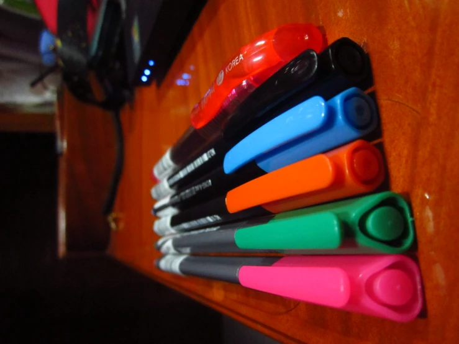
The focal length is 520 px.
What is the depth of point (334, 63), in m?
0.135
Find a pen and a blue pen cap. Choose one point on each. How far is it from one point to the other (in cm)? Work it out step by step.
Pen: at (318, 279), depth: about 13.7 cm
Blue pen cap: at (306, 131), depth: about 13.9 cm
Offset across the image: about 3.9 cm
Depth offset = 13.9 - 13.7 = 0.2 cm
Total distance = sqrt(offset across the image^2 + depth offset^2) = sqrt(3.9^2 + 0.2^2) = 3.9 cm
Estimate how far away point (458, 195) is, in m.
0.120
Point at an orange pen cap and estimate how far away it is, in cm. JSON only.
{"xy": [313, 181], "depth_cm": 13.5}
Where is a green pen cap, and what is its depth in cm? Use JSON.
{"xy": [337, 227], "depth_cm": 12.6}
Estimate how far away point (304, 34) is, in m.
0.162
